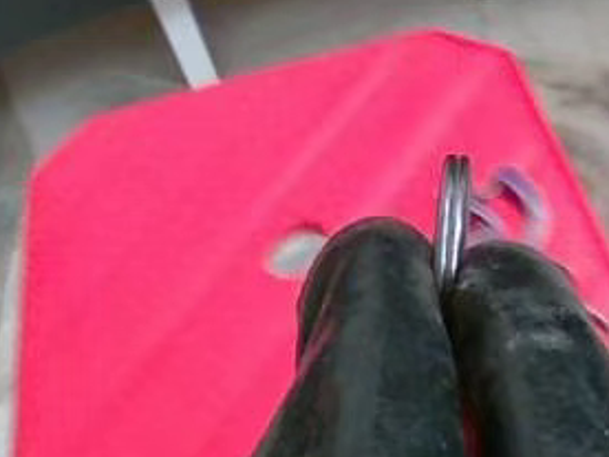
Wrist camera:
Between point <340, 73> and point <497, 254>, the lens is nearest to point <497, 254>.
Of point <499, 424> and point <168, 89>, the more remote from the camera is point <168, 89>.
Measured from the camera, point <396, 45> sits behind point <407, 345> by 41.8 centimetres.
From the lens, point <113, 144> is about 48.1 centimetres away.
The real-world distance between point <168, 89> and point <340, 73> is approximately 77.5 centimetres.
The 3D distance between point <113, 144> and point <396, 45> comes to 15.9 centimetres.
